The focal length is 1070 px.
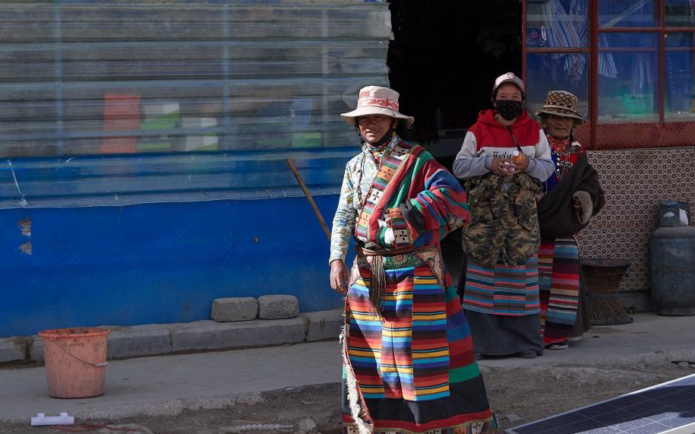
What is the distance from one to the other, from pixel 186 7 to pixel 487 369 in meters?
3.20

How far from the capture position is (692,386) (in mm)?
5812

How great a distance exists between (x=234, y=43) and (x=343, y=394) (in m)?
3.11

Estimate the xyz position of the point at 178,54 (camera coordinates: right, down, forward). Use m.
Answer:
(-1.18, -1.13, 7.48)

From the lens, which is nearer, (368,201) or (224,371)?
(368,201)

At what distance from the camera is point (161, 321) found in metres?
7.56

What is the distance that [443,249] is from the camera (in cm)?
1167

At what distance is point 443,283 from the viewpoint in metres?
5.42

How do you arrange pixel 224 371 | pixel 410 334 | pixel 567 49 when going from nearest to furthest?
pixel 410 334
pixel 224 371
pixel 567 49

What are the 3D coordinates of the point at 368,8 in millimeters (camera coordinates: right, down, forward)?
(151, -1534, 7915)

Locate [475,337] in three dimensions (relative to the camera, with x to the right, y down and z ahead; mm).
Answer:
(836, 782, 7013)

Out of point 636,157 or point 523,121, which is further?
point 636,157

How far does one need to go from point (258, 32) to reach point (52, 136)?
5.30 feet

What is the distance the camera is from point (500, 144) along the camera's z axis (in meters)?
6.79

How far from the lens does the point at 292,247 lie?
7.81m

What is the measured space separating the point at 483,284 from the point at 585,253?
6.29 feet

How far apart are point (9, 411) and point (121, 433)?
2.24 feet

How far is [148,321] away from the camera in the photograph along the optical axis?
7538 millimetres

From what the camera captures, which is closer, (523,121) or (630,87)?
(523,121)

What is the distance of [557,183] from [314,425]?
2.45 m

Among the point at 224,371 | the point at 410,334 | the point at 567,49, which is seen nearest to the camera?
the point at 410,334

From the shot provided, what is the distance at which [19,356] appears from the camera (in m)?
7.05

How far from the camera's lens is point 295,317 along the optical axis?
7708 millimetres
